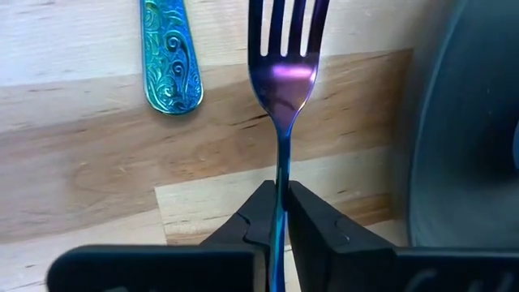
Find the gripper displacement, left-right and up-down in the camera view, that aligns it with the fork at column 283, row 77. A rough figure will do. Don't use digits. Left by zero centimetres and up by five centimetres
